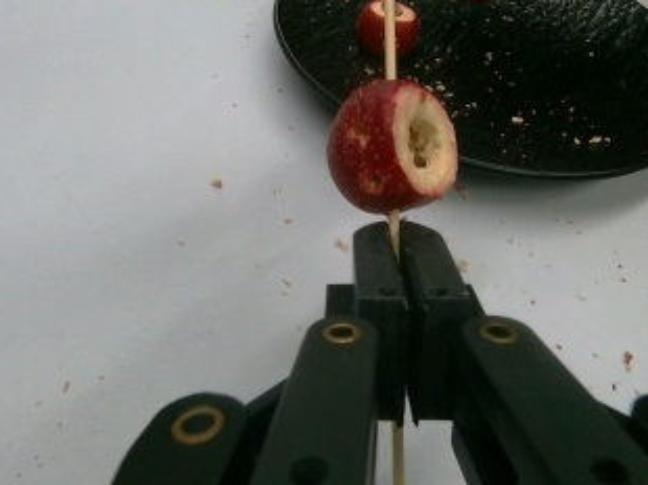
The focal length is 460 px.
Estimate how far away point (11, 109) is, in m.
0.188
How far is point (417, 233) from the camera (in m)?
0.096
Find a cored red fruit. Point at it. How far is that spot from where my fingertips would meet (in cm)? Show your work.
Where the fingertips would meet: pixel (386, 264), depth ≈ 11.4 cm
Cored red fruit: pixel (389, 145), depth ≈ 7.8 cm
Ahead = object depth - fingertip depth = 7.8 - 11.4 = -3.6 cm
Right of the fingertips ≈ -0.2 cm
Down from the fingertips ≈ -2.3 cm
Total distance = sqrt(ahead^2 + right^2 + down^2) = sqrt((-3.6)^2 + (-0.2)^2 + (-2.3)^2) = 4.3 cm
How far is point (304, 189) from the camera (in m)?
0.178
